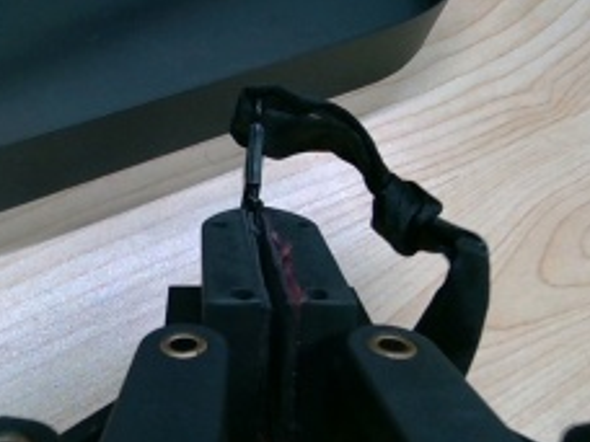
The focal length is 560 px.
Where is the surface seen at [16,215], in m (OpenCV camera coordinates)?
(-0.082, -0.002, 0.154)

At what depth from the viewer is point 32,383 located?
132 millimetres

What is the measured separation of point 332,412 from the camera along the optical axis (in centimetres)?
8.3

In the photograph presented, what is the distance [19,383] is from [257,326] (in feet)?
0.279

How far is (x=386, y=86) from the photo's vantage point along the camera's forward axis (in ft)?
0.742

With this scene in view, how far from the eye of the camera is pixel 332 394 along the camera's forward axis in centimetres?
8.2

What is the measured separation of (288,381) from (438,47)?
0.199 metres

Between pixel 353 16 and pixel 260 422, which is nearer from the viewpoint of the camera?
pixel 260 422

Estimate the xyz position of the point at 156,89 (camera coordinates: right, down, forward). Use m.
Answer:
(-0.049, -0.047, 0.195)

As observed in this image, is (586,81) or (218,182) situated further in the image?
(586,81)

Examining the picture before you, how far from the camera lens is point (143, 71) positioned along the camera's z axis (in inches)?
7.77

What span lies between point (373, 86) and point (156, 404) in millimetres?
185

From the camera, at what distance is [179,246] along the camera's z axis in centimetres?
16.4

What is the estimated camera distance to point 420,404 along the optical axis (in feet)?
0.212

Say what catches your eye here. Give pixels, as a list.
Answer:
- black strap (376, 182)

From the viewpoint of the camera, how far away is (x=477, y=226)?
0.199 meters

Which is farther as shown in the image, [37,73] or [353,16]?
[353,16]

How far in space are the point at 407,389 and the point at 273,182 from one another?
0.412ft
